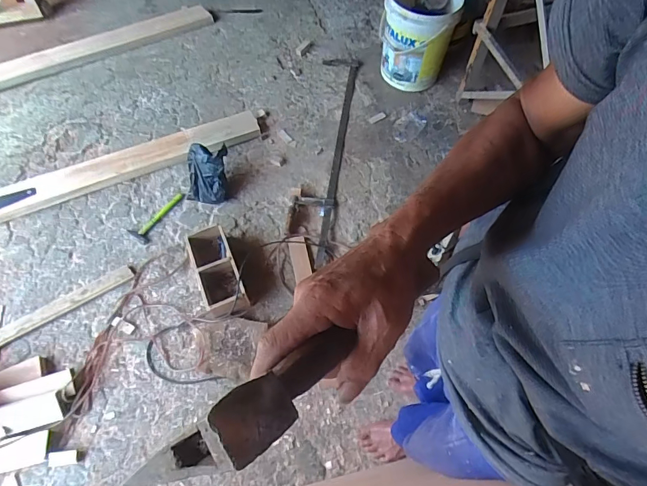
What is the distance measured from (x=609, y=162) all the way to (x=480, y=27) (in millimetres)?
1509

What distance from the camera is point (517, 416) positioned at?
1.244 ft

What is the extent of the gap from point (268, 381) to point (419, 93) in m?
1.887

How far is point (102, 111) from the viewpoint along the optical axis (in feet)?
5.894

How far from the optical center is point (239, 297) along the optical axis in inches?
51.61

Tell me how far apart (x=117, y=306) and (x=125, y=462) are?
46.7cm

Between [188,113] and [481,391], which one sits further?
[188,113]

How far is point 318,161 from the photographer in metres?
1.671

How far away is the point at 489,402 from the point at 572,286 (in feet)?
0.624

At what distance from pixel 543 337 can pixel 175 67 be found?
1.991 metres

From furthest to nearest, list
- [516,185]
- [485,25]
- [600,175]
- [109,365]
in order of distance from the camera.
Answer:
[485,25]
[109,365]
[516,185]
[600,175]

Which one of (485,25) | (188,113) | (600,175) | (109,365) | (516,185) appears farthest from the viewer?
(188,113)

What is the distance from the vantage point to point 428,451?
677mm

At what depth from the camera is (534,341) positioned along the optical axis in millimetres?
326

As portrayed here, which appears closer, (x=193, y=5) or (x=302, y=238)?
(x=302, y=238)

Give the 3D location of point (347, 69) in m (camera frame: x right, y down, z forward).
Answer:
(0.117, -0.807, 1.916)

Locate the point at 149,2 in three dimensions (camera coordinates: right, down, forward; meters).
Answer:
(-0.892, -1.238, 2.193)

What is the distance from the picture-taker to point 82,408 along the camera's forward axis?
1247 millimetres

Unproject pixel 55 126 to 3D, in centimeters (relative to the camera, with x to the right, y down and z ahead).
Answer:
(-109.3, -48.0, 177.3)

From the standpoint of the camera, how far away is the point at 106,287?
1407 millimetres

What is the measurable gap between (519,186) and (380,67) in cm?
166.2

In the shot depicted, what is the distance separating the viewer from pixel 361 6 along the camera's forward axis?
2165 millimetres

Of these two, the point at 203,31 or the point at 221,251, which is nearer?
the point at 221,251
